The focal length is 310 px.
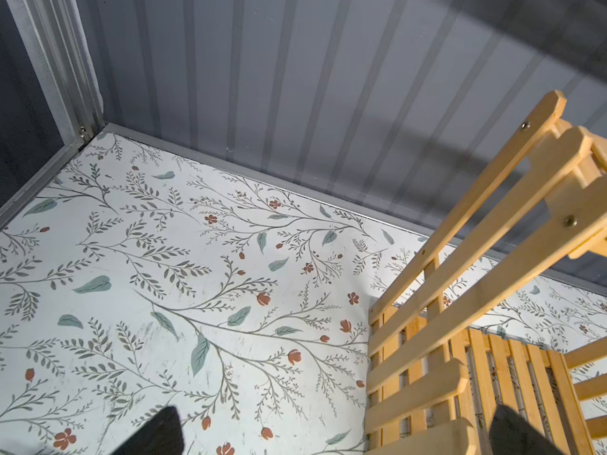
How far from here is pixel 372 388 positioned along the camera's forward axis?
0.33m

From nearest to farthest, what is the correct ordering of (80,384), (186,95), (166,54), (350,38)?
(80,384) → (350,38) → (166,54) → (186,95)

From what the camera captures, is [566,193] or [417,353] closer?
[566,193]

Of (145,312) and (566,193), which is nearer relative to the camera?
(566,193)

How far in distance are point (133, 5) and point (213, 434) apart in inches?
17.64

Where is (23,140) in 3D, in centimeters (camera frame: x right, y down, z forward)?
(-34.9, -10.1, 43.8)

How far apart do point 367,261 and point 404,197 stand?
0.463 ft

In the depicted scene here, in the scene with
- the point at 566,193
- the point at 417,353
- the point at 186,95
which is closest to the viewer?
the point at 566,193

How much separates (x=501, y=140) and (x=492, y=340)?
0.26m

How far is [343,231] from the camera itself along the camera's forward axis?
47.4cm

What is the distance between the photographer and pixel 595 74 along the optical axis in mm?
341

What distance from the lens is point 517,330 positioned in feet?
1.45

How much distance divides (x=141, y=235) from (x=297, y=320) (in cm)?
20.9

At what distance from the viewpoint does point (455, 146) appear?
1.436ft

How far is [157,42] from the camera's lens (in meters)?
0.42

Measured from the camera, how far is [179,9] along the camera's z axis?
1.282 feet

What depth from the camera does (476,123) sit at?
410 millimetres

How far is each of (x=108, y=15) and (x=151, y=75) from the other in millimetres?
69

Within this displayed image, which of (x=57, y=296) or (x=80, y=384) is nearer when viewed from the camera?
(x=80, y=384)

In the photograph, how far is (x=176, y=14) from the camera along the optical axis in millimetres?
396

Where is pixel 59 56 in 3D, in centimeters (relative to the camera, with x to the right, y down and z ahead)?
(-30.1, -19.9, 43.5)

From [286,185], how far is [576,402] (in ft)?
1.60

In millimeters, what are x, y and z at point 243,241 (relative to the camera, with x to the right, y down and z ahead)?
(-77, 18, 423)
